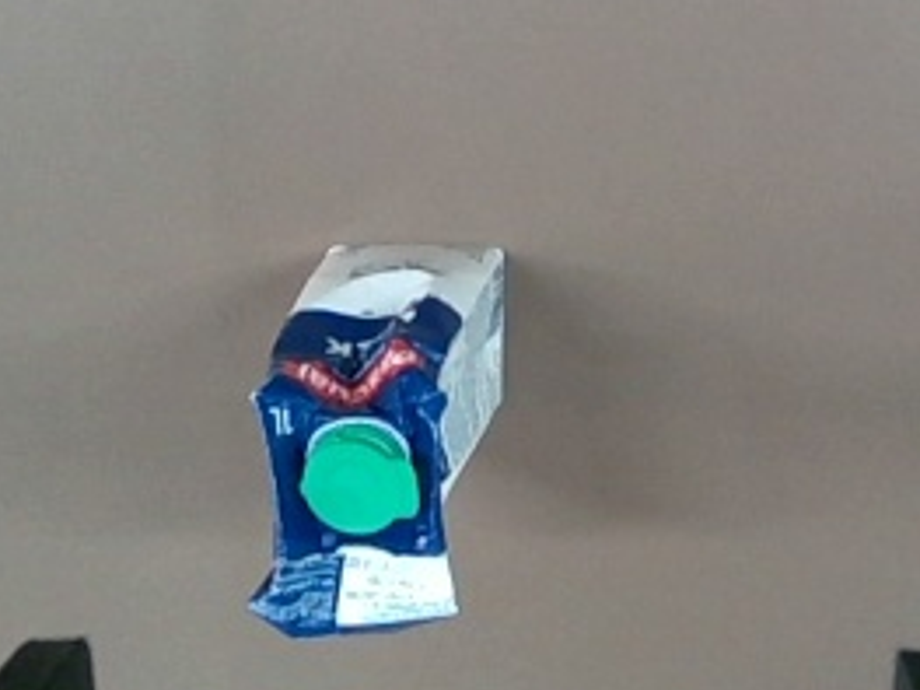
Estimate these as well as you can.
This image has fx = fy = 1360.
Input: What's the minimum gripper opening that fits around the green cap (centimeters)?
Output: 3.2
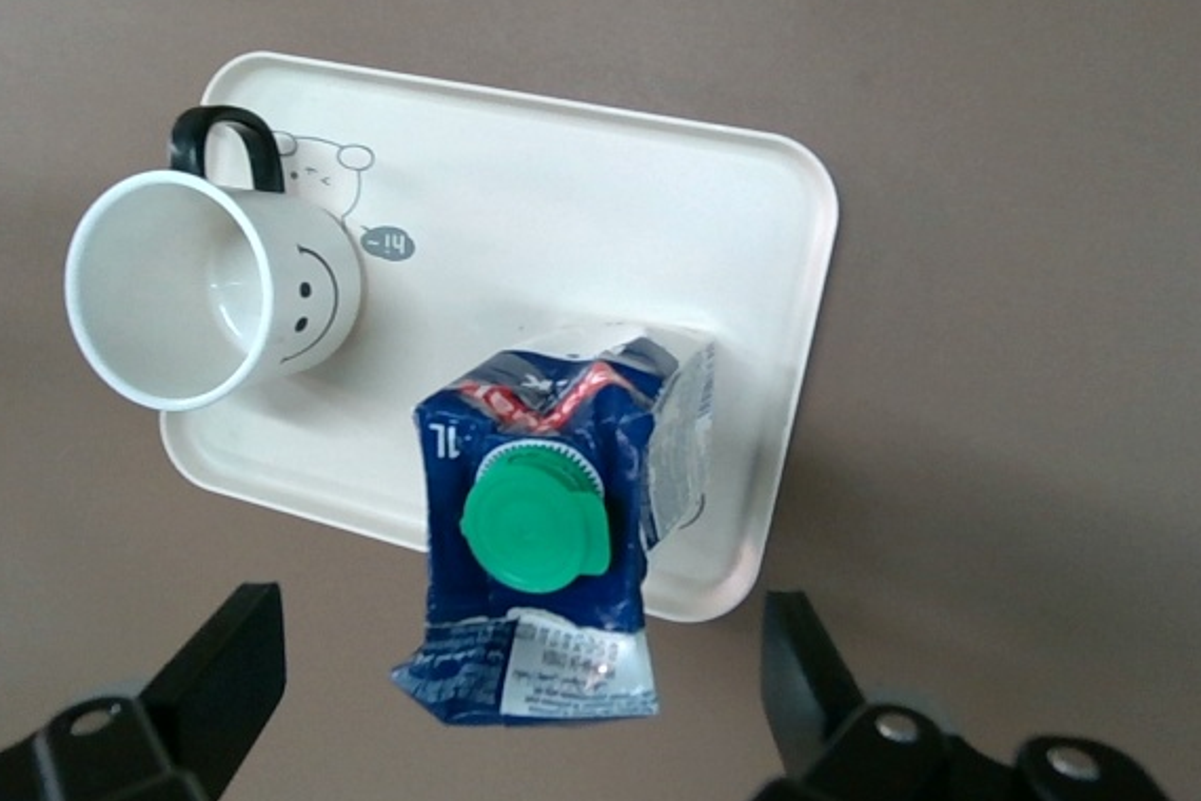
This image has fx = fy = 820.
Input: What's the minimum gripper opening that fits around the cup (centimeters)?
Output: 11.1
